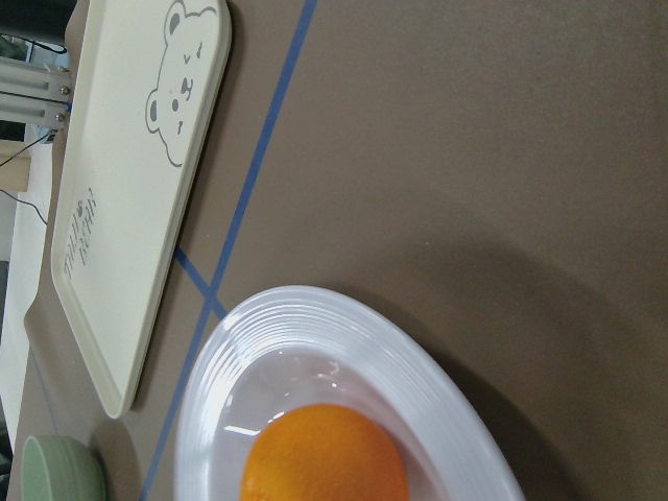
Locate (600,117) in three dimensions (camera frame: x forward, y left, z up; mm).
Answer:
(157, -87, 43)

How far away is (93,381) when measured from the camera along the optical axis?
1.559 ft

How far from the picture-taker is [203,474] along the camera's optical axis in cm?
28.1

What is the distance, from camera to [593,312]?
160mm

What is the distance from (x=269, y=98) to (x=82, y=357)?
0.421 meters

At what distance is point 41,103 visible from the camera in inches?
21.33

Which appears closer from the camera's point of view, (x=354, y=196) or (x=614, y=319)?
(x=614, y=319)

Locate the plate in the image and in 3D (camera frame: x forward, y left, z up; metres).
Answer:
(313,313), at (0.211, 0.009, -0.028)

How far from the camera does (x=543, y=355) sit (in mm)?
172

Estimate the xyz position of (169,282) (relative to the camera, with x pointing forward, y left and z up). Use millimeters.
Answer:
(384, 131, -27)

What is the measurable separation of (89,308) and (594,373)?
1.654 ft

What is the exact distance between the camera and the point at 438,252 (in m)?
0.202

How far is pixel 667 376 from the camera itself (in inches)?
5.70

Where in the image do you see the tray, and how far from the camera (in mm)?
[115, 239], 463 mm

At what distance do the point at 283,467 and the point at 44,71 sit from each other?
53.9cm

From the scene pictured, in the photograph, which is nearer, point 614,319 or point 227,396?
point 614,319

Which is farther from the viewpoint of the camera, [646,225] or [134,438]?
[134,438]

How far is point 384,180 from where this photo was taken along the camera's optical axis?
0.732ft

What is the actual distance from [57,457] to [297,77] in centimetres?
43.9
